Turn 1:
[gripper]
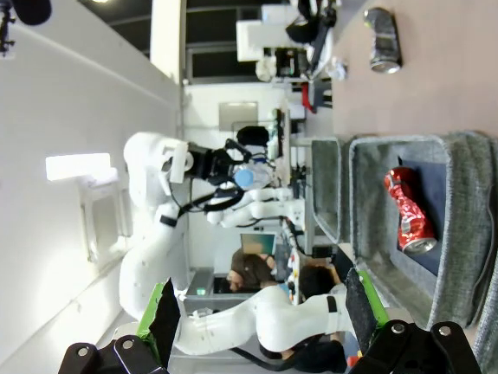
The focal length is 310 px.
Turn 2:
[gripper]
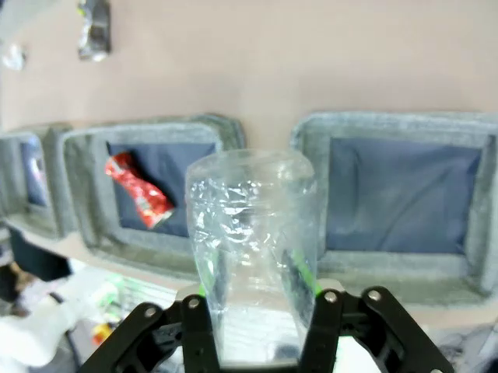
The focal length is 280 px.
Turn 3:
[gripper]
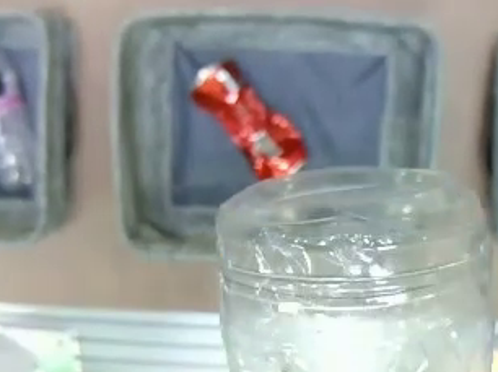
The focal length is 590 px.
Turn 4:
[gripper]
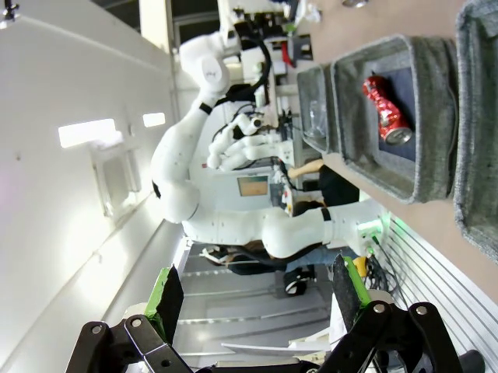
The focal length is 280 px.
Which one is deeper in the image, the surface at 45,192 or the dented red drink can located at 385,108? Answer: The surface at 45,192
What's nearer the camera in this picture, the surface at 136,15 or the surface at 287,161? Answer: The surface at 287,161
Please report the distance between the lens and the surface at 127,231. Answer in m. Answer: 3.01 m
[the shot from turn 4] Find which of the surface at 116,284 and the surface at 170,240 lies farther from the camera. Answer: The surface at 170,240
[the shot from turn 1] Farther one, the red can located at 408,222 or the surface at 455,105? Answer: The red can located at 408,222
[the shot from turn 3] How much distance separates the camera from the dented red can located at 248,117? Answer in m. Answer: 0.55 m
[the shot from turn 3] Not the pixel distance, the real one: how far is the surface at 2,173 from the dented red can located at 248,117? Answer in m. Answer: 0.28 m
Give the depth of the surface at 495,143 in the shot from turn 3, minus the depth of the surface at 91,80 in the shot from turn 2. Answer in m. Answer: 0.12 m
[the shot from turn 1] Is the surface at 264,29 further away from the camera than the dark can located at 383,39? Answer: Yes
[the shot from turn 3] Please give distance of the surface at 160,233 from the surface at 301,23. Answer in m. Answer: 0.25 m
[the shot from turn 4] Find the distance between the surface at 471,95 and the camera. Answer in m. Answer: 0.19 m
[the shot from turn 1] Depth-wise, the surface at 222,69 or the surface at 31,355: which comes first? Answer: The surface at 31,355
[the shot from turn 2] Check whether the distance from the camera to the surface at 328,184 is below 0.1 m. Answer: No
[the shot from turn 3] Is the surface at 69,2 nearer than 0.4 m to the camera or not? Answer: No
